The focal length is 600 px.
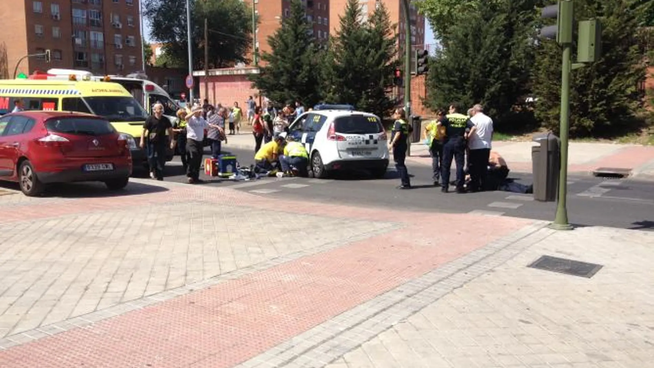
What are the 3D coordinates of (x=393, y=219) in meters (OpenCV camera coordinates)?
(1.00, 0.53, 9.07)

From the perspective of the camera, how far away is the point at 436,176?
44.7 ft

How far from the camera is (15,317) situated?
15.1 feet

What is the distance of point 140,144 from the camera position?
13.9 metres

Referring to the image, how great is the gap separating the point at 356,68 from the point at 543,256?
2379cm

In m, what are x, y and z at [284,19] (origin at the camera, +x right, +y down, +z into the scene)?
(-2.37, -9.24, 33.97)

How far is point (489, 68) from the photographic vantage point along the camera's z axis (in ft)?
82.8

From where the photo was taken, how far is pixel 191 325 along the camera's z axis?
452 cm

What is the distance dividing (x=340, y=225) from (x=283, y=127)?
11.2 meters

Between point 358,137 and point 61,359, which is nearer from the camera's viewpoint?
point 61,359

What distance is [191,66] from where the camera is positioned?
40.2m

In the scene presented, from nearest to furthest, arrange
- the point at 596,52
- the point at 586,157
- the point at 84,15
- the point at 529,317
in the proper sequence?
the point at 529,317
the point at 596,52
the point at 586,157
the point at 84,15

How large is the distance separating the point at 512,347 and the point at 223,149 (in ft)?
66.1

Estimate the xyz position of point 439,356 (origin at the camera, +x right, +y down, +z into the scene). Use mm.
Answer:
(753, 1157, 4043)

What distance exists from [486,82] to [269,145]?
522 inches

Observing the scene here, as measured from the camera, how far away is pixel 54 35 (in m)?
74.0

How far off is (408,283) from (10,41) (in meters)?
79.7

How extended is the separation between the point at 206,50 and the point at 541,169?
3350cm

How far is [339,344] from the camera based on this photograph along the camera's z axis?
4.21 meters

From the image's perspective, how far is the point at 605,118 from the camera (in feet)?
76.1

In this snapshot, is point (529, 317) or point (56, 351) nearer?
point (56, 351)

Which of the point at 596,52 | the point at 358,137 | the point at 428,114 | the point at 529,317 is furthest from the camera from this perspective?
the point at 428,114

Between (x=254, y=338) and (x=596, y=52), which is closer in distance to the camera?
(x=254, y=338)
